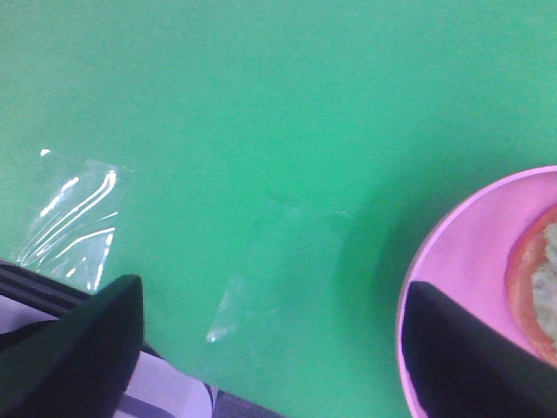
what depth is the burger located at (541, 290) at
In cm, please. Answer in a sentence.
The camera is 23.4 cm from the burger located at (541, 290).
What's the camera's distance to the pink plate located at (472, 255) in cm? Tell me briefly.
Depth: 28.0 cm.
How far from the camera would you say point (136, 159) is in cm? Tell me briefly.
Depth: 27.6 cm.
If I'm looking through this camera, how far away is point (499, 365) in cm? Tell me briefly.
Around 8.1 cm.
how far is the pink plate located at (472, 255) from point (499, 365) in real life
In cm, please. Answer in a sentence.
That's roughly 21.5 cm.
